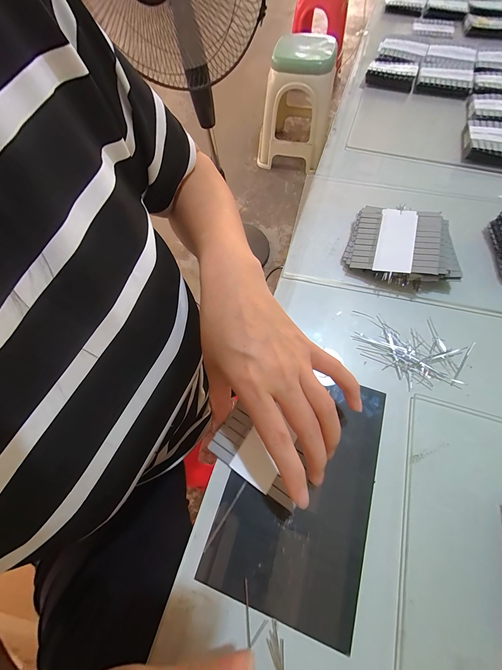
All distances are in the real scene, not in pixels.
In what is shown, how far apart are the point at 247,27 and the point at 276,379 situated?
741 millimetres

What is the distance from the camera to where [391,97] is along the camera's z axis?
0.432 meters

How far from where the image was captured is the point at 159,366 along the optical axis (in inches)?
8.22

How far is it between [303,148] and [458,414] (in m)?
1.629

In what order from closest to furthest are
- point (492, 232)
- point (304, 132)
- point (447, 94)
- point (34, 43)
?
point (34, 43) < point (492, 232) < point (447, 94) < point (304, 132)

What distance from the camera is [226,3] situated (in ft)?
1.679

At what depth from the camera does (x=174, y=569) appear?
0.291 meters

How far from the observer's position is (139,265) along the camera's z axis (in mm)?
191

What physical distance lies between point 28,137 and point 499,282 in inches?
15.73

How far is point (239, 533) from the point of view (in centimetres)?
19.0

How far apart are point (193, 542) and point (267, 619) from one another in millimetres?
66

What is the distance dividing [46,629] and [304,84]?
1.716 m

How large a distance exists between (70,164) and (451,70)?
603 mm

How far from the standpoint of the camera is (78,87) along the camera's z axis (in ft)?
0.523

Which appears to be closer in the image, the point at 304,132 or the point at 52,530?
the point at 52,530

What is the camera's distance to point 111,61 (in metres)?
0.178

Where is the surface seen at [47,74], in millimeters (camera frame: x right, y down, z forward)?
(-115, -146, 146)

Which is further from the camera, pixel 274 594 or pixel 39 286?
pixel 274 594

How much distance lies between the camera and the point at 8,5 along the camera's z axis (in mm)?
128

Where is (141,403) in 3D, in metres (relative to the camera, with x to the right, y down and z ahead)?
(-0.085, 0.053, 0.201)

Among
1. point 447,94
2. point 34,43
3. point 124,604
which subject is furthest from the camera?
point 447,94

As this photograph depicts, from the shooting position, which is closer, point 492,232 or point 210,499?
point 210,499

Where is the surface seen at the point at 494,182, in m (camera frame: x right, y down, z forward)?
(0.312, -0.195, 0.333)
